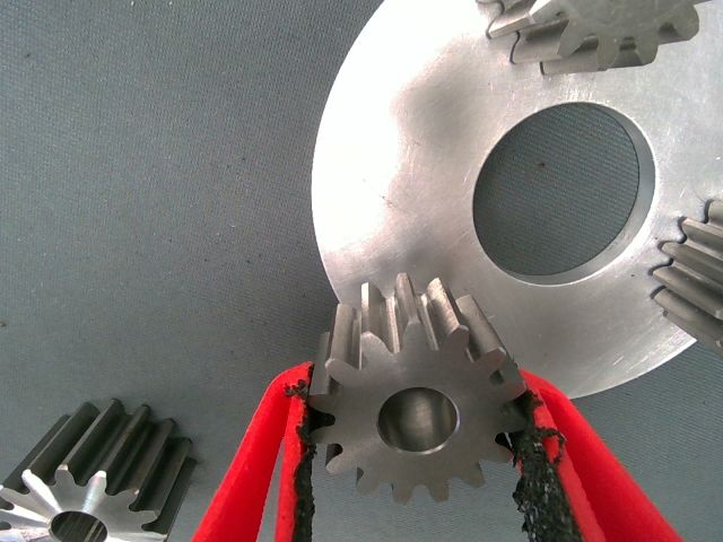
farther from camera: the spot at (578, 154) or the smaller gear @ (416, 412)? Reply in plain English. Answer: Given the spot at (578, 154) and the smaller gear @ (416, 412), the farther one from the lens is the spot at (578, 154).
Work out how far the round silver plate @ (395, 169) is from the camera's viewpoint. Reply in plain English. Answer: The estimated depth of the round silver plate @ (395, 169) from the camera is 0.117 meters.
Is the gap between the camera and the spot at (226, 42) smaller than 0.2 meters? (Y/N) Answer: Y
